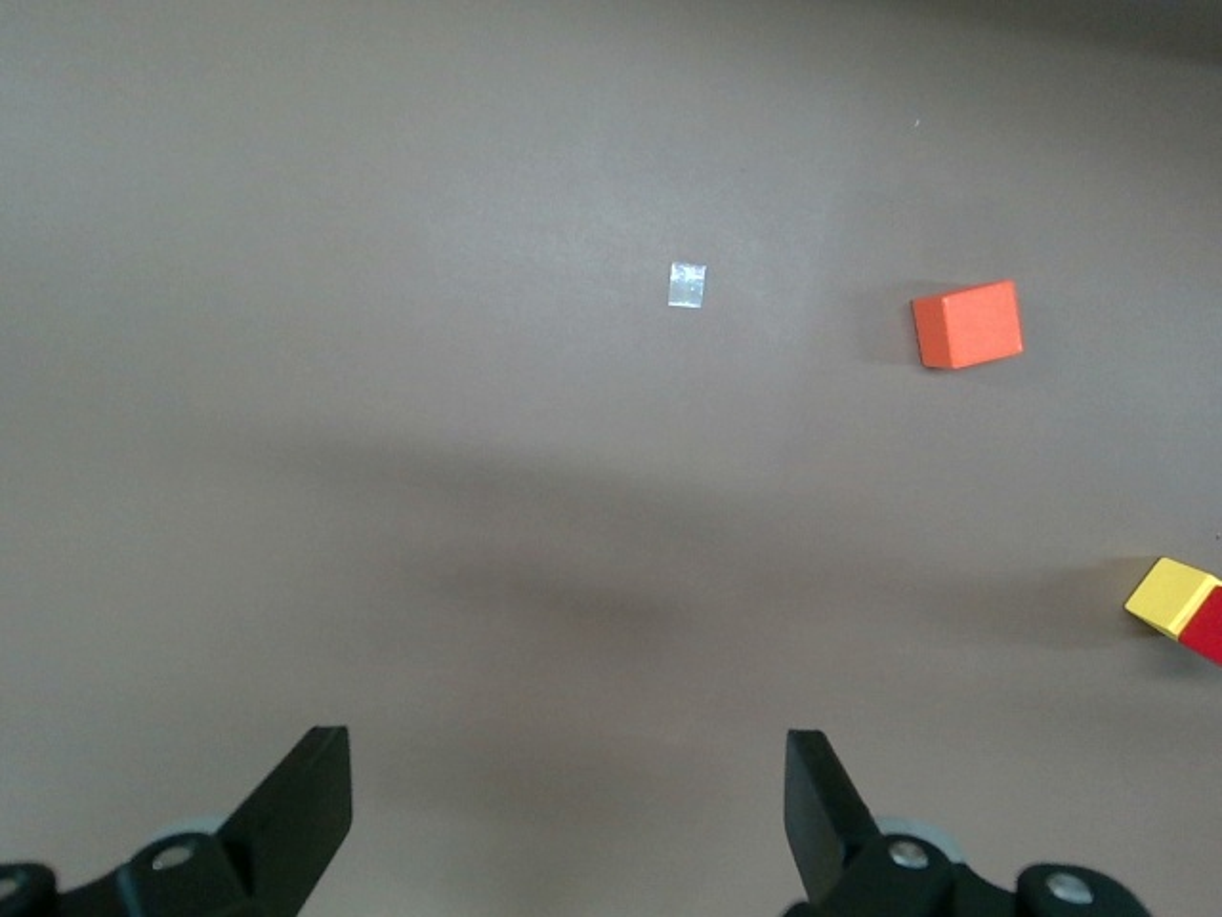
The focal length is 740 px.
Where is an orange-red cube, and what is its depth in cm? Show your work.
Position in the image: (969, 325)
Edges: (961, 289), (976, 363)
Span in pixels = sqrt((976 - 961)^2 + (363 - 289)^2) = 76 px
Physical span ≈ 5.1 cm
Depth = focal length * physical span / span in pixels = 740 * 5.1 / 76 = 49.7 cm
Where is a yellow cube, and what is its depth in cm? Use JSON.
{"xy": [1173, 591], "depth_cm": 54.5}
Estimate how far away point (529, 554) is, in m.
0.55
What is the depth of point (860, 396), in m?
0.54
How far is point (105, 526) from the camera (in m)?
0.54
